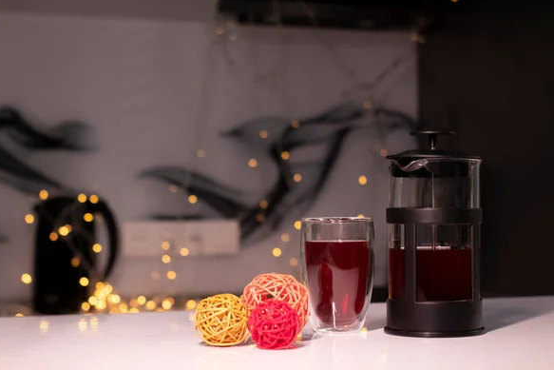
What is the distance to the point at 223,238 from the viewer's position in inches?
70.6

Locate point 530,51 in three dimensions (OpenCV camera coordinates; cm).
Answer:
(64, -33, 190)

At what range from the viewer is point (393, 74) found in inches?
76.1

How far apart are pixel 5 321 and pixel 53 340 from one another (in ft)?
0.76

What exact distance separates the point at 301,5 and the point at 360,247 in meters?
1.01

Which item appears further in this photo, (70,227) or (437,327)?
(70,227)

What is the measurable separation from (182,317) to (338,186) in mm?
753

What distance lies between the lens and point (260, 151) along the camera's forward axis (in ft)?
5.99

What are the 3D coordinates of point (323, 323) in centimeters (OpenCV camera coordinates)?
(6, 19, 102)

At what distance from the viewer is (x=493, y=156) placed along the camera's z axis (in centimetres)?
189

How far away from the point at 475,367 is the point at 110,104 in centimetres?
120

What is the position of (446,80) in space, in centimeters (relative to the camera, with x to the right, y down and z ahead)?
(43, -27, 195)

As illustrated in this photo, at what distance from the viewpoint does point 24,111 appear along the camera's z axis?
5.63 feet

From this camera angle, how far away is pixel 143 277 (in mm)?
1757

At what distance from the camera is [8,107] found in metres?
1.71

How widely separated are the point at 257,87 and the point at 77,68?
1.39 ft

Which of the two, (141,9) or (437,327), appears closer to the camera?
(437,327)

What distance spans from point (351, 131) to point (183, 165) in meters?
0.43

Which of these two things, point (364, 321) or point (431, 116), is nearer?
point (364, 321)

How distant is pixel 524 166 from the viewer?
6.16 feet

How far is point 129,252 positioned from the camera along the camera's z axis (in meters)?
1.75
